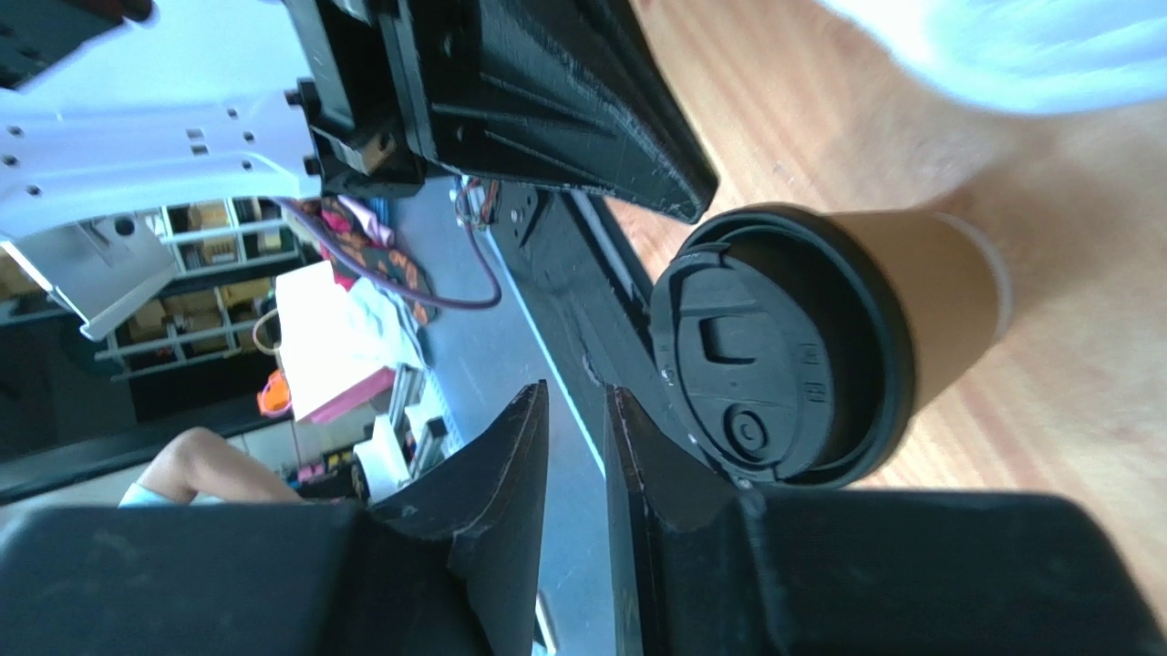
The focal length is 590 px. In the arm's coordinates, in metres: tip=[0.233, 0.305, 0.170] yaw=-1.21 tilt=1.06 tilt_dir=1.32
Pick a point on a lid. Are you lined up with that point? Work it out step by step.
Lid: at (768, 349)
Going straight down, the gripper lands at: (721, 346)
Offset right in the picture ≈ 0.017 m
Offset up in the picture ≈ 0.005 m
Picture right, in the arm's axes = (cos(yaw), sin(yaw)) = (cos(-1.21), sin(-1.21)) = (0.353, -0.936)
Picture up, in the arm's axes = (-sin(yaw), cos(yaw)) = (0.936, 0.353)
Move = offset right × picture right + offset up × picture up = 0.017 × (0.353, -0.936) + 0.005 × (0.936, 0.353) = (0.011, -0.014) m
New position = tip + move = (0.233, 0.305) + (0.011, -0.014) = (0.244, 0.291) m
Distance to move = √(0.011² + (-0.014)²) = 0.018 m
Lined up (within 0.02 m)? 0.018 < 0.02, so yes
